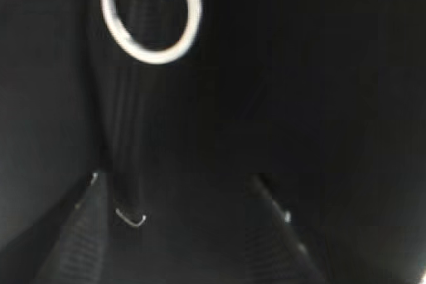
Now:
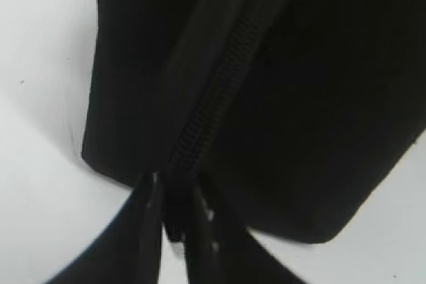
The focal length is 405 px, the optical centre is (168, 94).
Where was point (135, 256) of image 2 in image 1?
on the gripper
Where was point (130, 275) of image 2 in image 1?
on the gripper
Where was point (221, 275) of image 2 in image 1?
on the gripper
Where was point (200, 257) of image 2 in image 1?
on the gripper
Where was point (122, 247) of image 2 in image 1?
on the gripper
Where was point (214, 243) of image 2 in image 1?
on the gripper
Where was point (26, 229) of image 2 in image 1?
out of view
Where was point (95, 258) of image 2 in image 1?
on the gripper
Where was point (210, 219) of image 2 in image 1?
on the gripper
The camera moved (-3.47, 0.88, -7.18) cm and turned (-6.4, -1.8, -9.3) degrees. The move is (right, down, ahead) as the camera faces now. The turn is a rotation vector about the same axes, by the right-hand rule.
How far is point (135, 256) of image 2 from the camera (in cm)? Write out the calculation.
In image 1: it moves with the camera, so can't triangulate
Depth by eye ≈ 7.6 cm
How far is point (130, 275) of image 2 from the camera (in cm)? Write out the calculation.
In image 1: it moves with the camera, so can't triangulate
Depth by eye ≈ 6.9 cm
